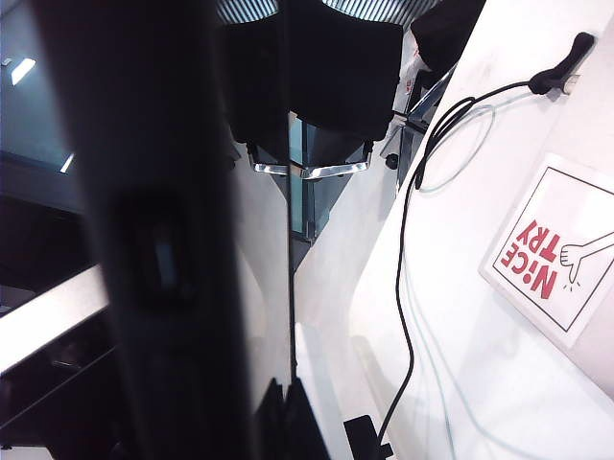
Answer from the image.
Along the camera's viewing axis, the spot at pixel (441, 305) is 38.3 cm out.
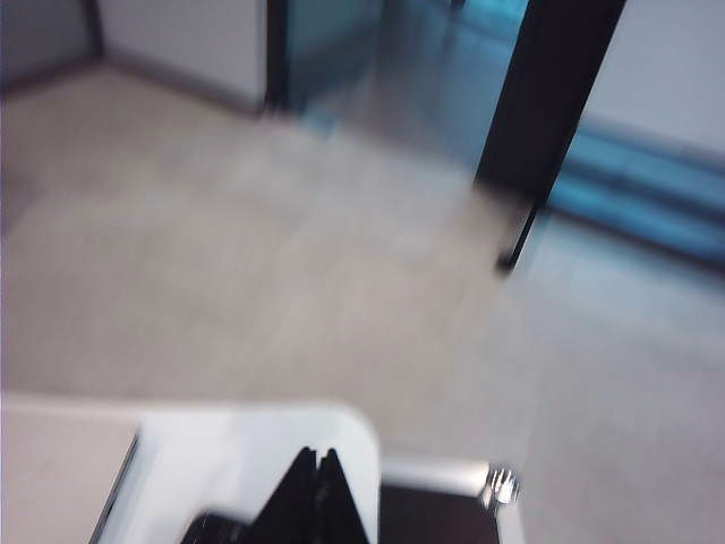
Along the camera's viewing axis, the spot at pixel (445, 359) is 144.4 cm out.
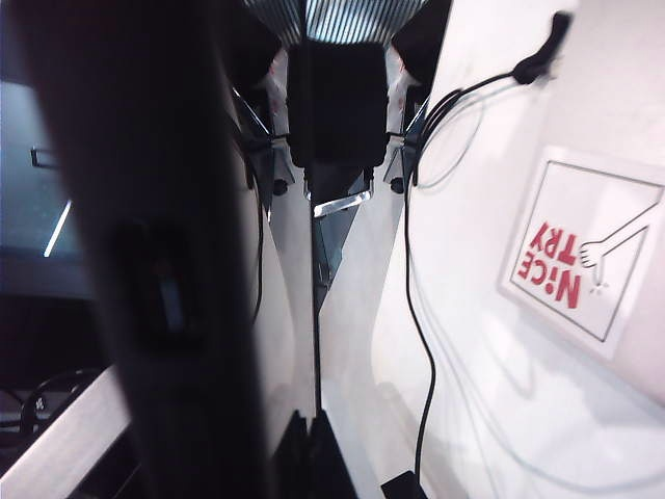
Along the camera's viewing axis, the spot at pixel (636, 297) is 21.3 cm out.
